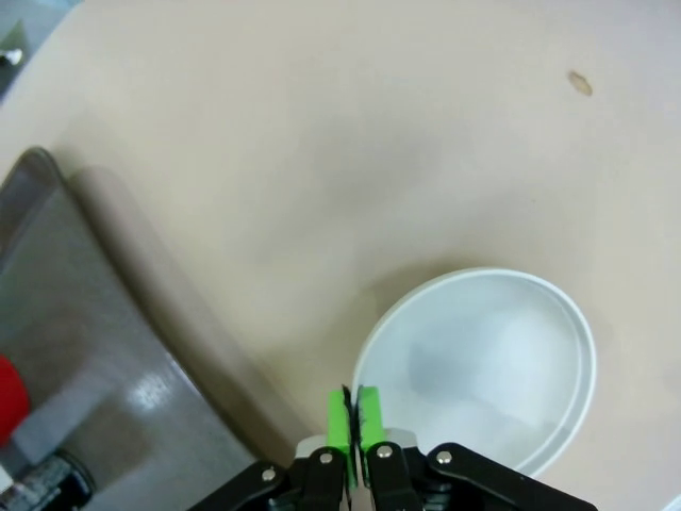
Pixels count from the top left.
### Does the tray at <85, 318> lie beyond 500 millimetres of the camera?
No

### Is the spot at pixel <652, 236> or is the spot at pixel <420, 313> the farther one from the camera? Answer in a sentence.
Between the spot at pixel <652, 236> and the spot at pixel <420, 313>, the object deeper in the scene is the spot at pixel <652, 236>.

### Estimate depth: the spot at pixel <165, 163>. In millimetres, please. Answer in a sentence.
The camera is separated from the spot at pixel <165, 163> by 181 millimetres.

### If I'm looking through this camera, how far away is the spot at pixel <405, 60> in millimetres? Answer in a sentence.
From the lens, the spot at pixel <405, 60> is about 172 millimetres away.

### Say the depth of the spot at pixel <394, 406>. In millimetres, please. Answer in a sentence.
In camera coordinates, the spot at pixel <394, 406> has a depth of 165 millimetres.

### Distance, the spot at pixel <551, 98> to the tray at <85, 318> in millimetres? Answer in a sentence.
Taking depth into account, the spot at pixel <551, 98> and the tray at <85, 318> are 291 millimetres apart.

